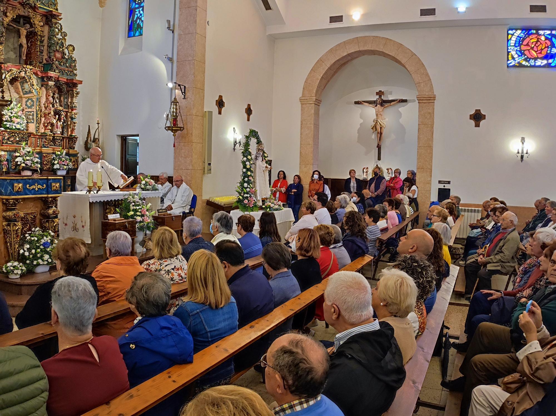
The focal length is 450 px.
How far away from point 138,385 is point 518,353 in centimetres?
200

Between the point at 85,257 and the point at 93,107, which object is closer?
the point at 85,257

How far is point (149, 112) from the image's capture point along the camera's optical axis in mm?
10359

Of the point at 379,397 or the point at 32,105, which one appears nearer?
the point at 379,397

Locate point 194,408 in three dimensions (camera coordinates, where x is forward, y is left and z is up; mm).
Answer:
(1036, 191, -456)

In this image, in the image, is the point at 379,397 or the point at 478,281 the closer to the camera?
the point at 379,397

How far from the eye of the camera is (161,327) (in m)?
2.17

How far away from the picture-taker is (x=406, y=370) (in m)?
2.58

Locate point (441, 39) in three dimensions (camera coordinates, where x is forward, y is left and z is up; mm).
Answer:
(10719, -3844, 3979)

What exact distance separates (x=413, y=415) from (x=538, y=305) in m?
1.10

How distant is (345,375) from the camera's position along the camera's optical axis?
1.89m

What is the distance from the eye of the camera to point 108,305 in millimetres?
2936

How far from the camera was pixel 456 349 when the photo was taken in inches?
155

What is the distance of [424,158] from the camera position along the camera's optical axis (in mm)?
10953

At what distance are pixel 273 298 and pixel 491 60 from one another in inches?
376

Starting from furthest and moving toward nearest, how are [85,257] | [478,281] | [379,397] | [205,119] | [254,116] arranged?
[254,116] > [205,119] > [478,281] > [85,257] > [379,397]

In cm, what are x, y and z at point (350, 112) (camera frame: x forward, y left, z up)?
(1370, -218, 287)

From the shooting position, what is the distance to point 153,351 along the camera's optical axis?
7.13 feet

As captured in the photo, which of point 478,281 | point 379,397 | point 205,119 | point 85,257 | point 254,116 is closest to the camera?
point 379,397

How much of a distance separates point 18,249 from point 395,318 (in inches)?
182

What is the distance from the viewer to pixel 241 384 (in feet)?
11.3

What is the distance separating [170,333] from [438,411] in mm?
2089

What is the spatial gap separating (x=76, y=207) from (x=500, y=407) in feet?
18.6
